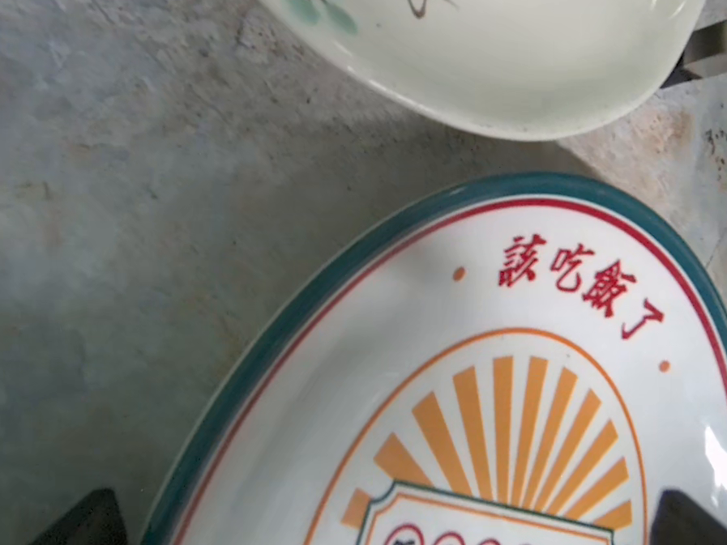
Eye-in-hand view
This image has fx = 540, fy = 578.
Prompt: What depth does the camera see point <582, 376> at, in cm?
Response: about 15.8 centimetres

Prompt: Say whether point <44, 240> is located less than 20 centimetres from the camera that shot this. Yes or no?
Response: yes

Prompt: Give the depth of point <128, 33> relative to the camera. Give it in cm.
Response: about 10.6 centimetres

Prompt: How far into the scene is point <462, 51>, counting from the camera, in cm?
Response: about 13.0 centimetres

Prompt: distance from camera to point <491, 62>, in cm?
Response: about 13.4 centimetres

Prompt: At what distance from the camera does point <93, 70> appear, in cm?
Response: about 10.3 centimetres

